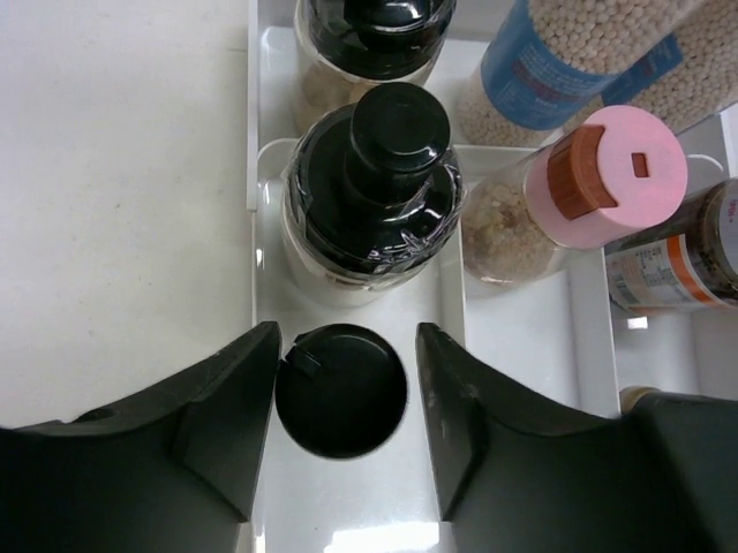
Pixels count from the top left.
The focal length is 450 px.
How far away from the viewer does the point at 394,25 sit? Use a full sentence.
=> The z-distance from the camera to the point at 394,25 is 15.7 cm.
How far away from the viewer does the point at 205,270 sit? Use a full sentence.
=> The z-distance from the camera to the point at 205,270 is 24.2 cm.
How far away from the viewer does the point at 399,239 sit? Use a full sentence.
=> The z-distance from the camera to the point at 399,239 is 13.8 cm.
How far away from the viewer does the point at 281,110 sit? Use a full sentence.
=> The z-distance from the camera to the point at 281,110 is 26.0 cm.
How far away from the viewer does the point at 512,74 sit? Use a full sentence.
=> The z-distance from the camera to the point at 512,74 is 21.1 cm.
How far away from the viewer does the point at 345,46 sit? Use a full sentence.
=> The z-distance from the camera to the point at 345,46 is 16.5 cm.
